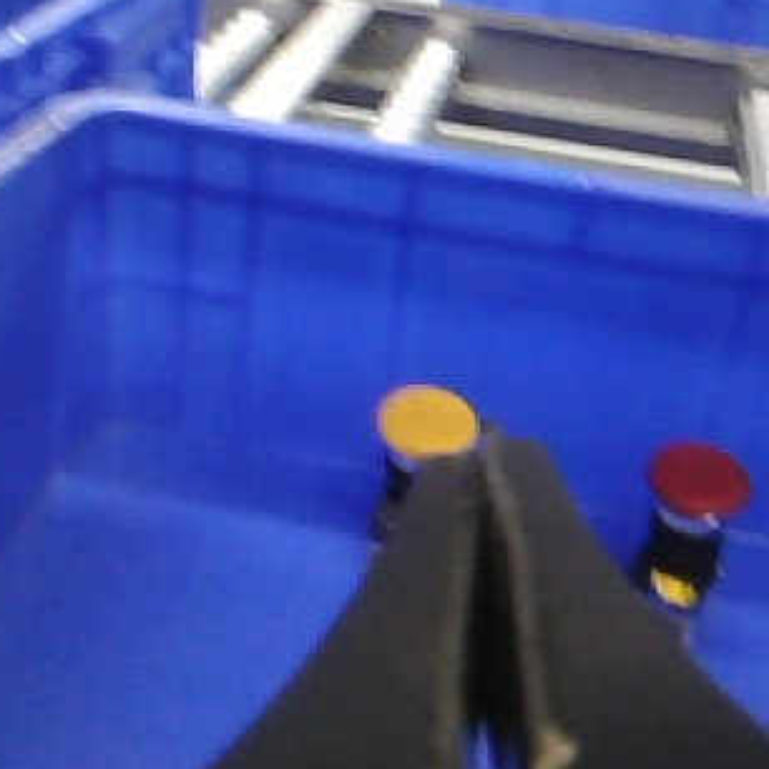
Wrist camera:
Query: To help a person at the camera spot the yellow button at (x=425, y=420), should I tell them it's right or left of the red button at (x=694, y=476)?
Result: left
Query: Which piece, left or right, would the yellow button at (x=425, y=420) land in if the picture were sliced top to bottom at a point between the red button at (x=694, y=476) and the yellow button at (x=425, y=420)?
Result: left
